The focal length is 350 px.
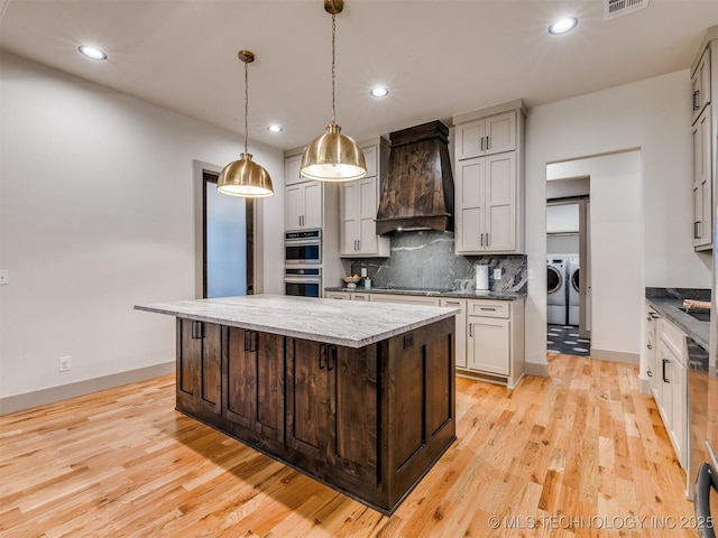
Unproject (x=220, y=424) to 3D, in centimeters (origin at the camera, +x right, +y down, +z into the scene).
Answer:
(-101, 113, 255)

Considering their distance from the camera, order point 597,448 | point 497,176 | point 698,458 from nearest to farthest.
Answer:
point 698,458
point 597,448
point 497,176

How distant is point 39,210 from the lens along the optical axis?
2998 mm

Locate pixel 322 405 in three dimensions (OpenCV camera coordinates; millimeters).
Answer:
(-199, 745, 1918)

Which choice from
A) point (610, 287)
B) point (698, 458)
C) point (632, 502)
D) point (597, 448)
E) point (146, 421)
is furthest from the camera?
point (610, 287)

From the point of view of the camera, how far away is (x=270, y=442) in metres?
2.22

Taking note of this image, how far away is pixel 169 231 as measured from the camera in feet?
12.8

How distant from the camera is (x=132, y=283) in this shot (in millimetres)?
3588

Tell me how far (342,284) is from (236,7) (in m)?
3.48

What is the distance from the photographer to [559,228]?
270 inches

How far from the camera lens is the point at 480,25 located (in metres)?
2.50

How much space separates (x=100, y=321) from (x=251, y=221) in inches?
83.5

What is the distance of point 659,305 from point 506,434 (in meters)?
1.51

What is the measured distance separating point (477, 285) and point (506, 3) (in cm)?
267

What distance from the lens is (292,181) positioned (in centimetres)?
518

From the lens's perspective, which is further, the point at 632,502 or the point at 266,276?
the point at 266,276

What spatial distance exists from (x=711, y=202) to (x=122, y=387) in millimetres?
5196

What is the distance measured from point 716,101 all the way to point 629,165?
2.12m

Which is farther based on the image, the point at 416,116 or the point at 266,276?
the point at 266,276

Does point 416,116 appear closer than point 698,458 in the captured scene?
No

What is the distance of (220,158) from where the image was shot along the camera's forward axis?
4.40m

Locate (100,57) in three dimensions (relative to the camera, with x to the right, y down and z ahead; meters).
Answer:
(-2.15, -1.76, 2.91)

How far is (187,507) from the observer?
1775mm
